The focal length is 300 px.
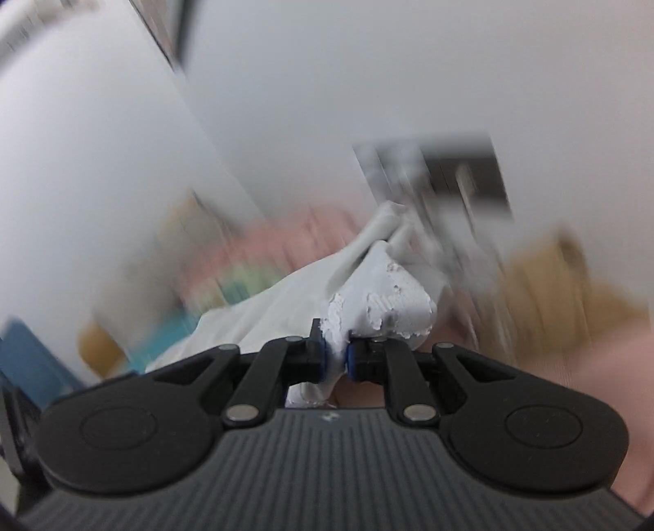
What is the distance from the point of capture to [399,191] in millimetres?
463

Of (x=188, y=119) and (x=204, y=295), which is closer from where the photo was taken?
(x=204, y=295)

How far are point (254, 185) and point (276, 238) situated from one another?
61.8 centimetres

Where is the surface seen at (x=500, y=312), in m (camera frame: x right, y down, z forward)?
(0.148, 0.052, 0.233)

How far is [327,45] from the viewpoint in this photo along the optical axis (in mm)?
362

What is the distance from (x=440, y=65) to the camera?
264mm

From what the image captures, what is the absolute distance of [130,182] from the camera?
1093 mm

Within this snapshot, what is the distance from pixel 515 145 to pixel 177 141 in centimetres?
131.6

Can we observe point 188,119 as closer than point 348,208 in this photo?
No

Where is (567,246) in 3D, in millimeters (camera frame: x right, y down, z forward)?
(215, -6, 216)

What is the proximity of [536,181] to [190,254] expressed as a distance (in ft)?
3.697

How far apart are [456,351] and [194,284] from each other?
0.995m

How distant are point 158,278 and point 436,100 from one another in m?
1.108

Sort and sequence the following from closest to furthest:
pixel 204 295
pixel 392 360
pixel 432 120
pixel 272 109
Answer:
pixel 392 360 → pixel 432 120 → pixel 272 109 → pixel 204 295

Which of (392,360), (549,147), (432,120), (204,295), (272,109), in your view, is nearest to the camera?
(392,360)

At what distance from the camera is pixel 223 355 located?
0.083m

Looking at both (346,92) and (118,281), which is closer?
(346,92)

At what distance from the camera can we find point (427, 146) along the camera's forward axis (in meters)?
0.366

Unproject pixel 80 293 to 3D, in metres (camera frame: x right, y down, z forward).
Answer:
(-1.159, 0.188, 1.035)

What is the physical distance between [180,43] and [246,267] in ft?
2.424

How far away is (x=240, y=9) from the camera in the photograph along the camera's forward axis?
0.418 meters

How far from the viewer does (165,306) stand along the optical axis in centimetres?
102.4

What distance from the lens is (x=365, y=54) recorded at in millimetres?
329
